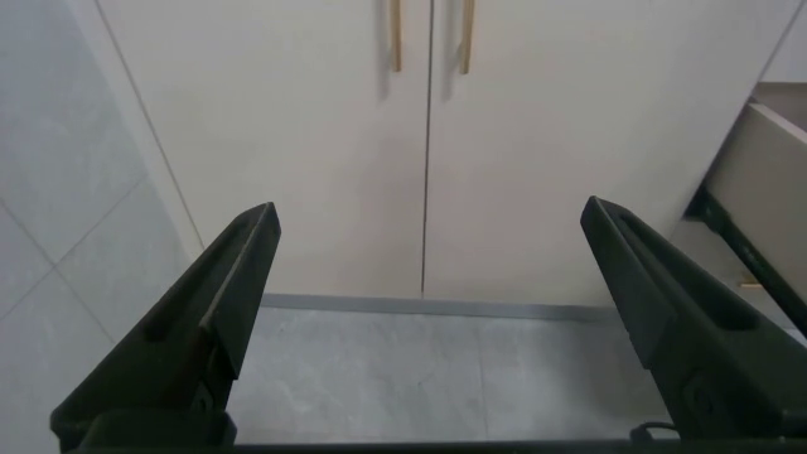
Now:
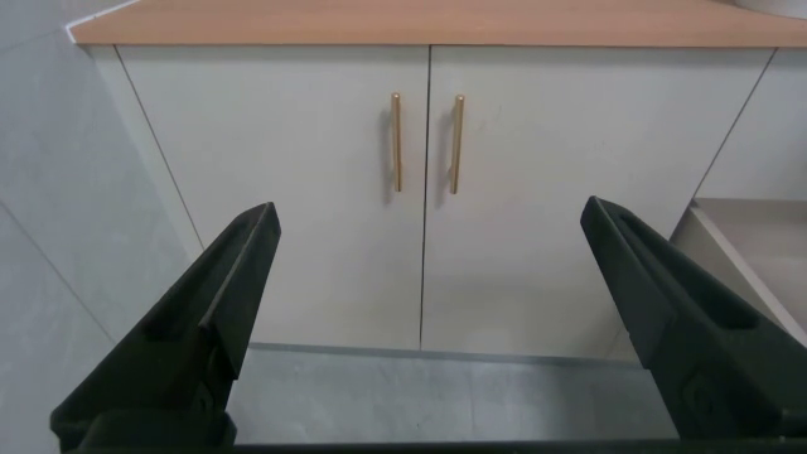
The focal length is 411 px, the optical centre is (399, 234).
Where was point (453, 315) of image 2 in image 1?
[460, 252]
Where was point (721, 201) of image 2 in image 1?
[787, 88]
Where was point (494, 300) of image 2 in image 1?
[509, 231]
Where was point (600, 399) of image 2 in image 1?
[626, 356]
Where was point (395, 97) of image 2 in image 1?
out of view
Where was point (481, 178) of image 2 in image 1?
[497, 57]
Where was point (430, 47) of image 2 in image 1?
out of view
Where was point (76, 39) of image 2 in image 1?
out of view
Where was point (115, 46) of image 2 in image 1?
out of view
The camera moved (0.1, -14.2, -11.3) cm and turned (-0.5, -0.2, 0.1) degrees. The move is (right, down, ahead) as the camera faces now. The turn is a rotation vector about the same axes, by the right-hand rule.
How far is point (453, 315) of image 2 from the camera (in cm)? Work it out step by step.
In image 1: (460, 252)
Lens distortion: small
Without the rotation = (460, 252) rotated by (0.5, 0.2, -0.1) degrees = (461, 248)
Parallax in y = 248 - 315 = -67 px
Pixels from centre = 248 - 234 = 14 px
Depth = (focal length × move down - pixels from centre × move ahead) / parallax = (411 × (-14.2) - 14 × (-11.3)) / (-67) = (-5836.2 - (-158.2)) / (-67) = -5678 / (-67) = 84.7 cm
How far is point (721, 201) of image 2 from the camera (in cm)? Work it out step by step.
In image 1: (787, 88)
Lens distortion: too large to triangulate
Estimated depth ≈ 62.4 cm
